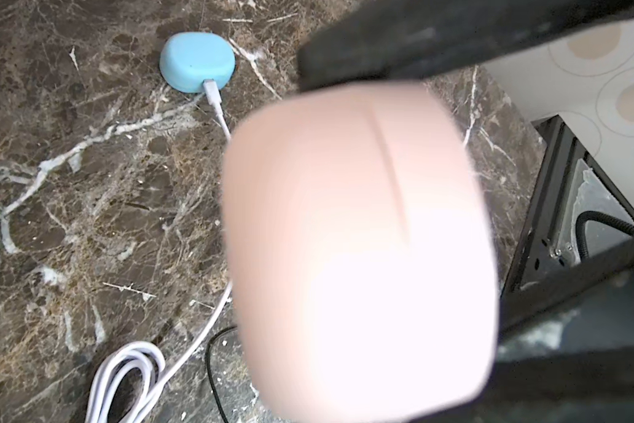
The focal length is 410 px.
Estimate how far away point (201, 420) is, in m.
0.283
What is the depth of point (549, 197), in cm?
54.9
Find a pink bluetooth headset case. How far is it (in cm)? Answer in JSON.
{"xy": [359, 258], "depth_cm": 4.0}
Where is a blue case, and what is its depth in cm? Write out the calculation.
Position in the image: (196, 63)
Opposite edges: (159, 63), (235, 63)
Size in the image = 235 − 159 = 76 px
Physical size ≈ 5.9 cm
Depth = focal length × physical size / size in the image = 410 × 5.9 / 76 = 31.8 cm
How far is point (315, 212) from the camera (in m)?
0.041
